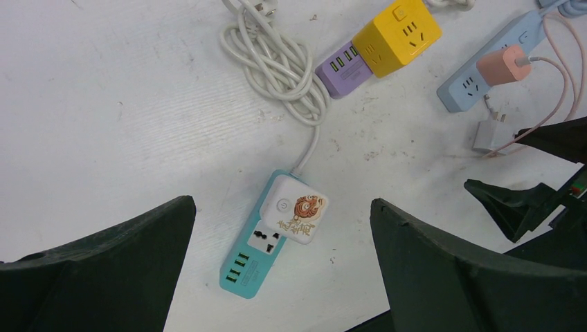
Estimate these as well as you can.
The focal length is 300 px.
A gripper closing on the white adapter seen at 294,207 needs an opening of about 6.1 cm.
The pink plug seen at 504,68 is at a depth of 36.2 cm.
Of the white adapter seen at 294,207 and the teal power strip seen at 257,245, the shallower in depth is the white adapter.
